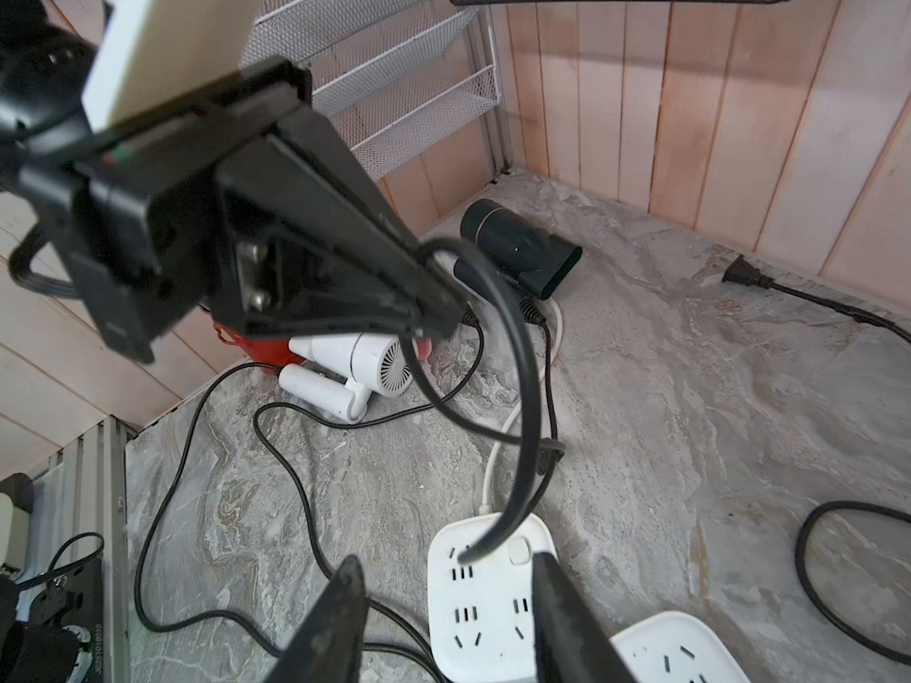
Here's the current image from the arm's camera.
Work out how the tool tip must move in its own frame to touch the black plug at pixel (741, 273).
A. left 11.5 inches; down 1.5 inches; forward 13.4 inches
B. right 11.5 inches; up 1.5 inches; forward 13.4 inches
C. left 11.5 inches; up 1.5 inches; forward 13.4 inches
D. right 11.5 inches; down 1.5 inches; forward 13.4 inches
D
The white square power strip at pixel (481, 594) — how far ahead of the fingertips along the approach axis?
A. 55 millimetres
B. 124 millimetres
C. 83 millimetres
B
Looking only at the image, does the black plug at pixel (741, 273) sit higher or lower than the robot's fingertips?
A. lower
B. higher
B
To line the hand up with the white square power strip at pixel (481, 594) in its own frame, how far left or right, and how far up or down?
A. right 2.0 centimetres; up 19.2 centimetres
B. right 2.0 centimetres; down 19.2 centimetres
B
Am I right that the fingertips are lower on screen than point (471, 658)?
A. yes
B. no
B
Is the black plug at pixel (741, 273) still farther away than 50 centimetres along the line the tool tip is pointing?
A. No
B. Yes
A
